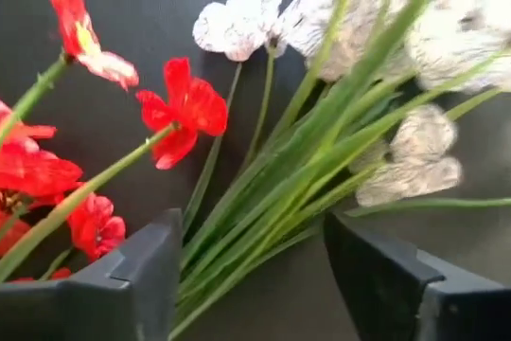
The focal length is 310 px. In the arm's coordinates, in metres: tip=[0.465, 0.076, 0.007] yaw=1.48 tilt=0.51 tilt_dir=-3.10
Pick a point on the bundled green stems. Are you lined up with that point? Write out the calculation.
Bundled green stems: pixel (277, 190)
Where the gripper would land: (266, 224)
Error right in the picture ≈ 0.003 m
Error up in the picture ≈ 0.010 m
Picture right, in the arm's axes = (cos(yaw), sin(yaw)) = (cos(1.48), sin(1.48)) = (0.091, 0.996)
Picture up, in the arm's axes = (-sin(yaw), cos(yaw)) = (-0.996, 0.091)
Move = error right × picture right + error up × picture up = 0.003 × (0.091, 0.996) + 0.010 × (-0.996, 0.091) = (-0.010, 0.004) m
Target = tip + move = (0.465, 0.076) + (-0.010, 0.004) = (0.455, 0.080) m
Distance to move = √((-0.010)² + 0.004²) = 0.011 m
Lined up (within 0.02 m)? 0.011 < 0.02, so yes
